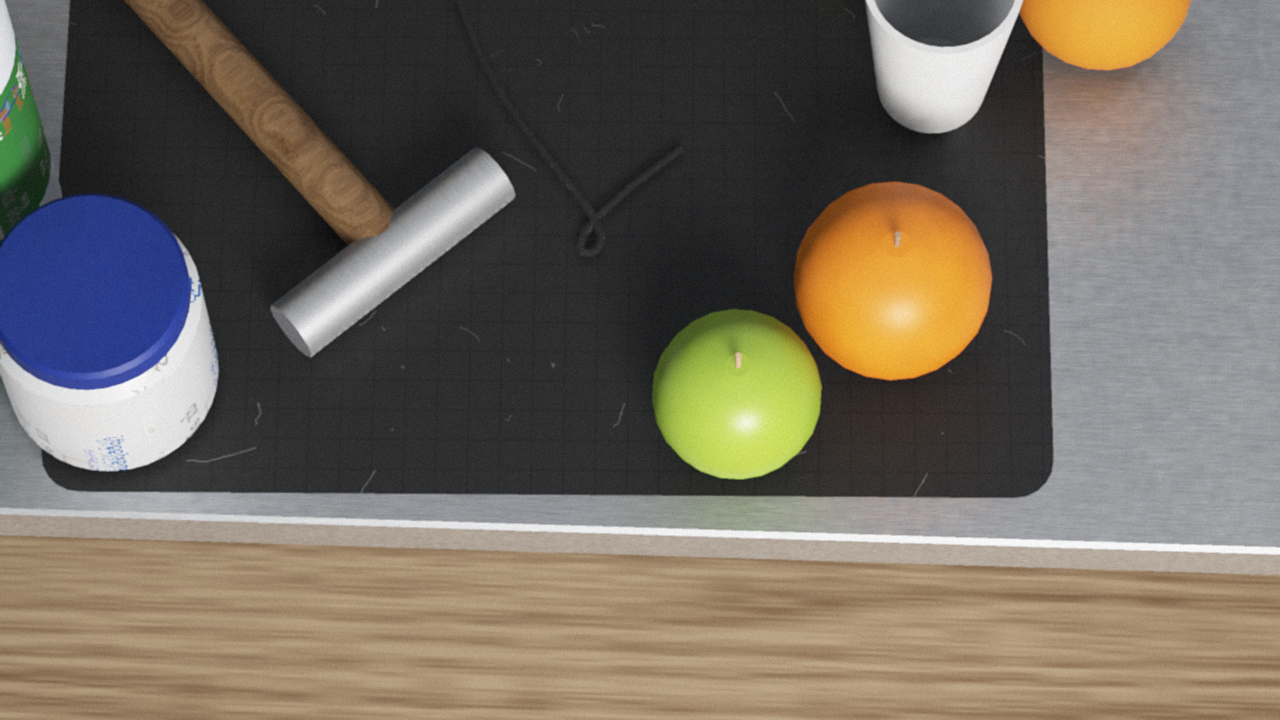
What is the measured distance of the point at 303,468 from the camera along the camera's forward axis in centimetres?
186.6

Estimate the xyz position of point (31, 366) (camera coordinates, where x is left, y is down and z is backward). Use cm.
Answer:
(23.9, 0.3, -177.8)

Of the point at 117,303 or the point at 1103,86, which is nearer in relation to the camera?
the point at 117,303

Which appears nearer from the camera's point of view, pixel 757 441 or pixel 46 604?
pixel 757 441

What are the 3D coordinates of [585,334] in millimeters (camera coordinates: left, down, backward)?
(23, -11, -1888)

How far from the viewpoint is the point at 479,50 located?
1.933m

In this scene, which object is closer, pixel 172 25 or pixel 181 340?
pixel 181 340

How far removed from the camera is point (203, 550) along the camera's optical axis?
8.322 feet

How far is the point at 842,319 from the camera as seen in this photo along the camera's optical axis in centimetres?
182.6

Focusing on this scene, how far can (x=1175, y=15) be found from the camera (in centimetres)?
189.1

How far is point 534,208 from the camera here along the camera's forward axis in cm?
191.0

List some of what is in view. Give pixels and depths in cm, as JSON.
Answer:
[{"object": "hammer", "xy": [329, 182], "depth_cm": 188.7}]

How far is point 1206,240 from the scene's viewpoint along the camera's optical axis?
1.903 m

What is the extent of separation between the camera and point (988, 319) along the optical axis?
1.890 meters

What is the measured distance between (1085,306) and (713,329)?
0.170 meters

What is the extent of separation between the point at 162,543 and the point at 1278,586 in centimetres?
62.3

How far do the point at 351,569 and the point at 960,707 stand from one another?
1.139 feet

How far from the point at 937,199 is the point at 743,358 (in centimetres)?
10.6
